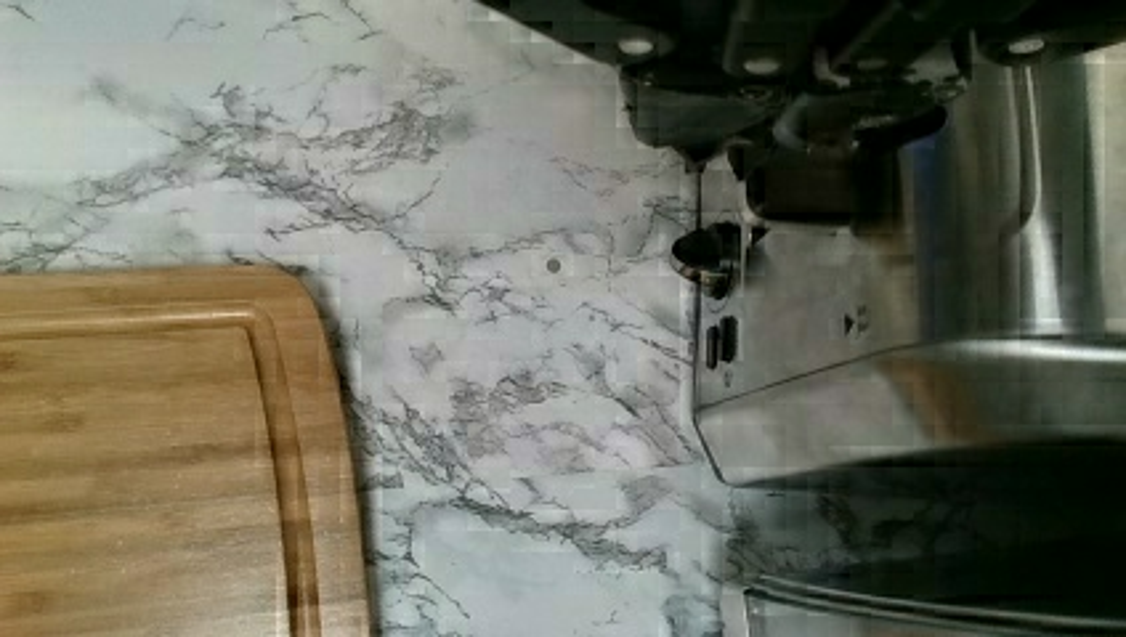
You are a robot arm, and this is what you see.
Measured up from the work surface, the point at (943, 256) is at 6.5in.
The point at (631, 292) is 0.0in above the work surface.
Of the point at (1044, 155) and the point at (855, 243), the point at (855, 243) is lower.
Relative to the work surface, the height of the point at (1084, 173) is 7.2in.
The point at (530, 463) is 0.0in above the work surface.
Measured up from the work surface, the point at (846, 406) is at 5.1in.
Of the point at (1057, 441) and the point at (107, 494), the point at (107, 494) is lower.
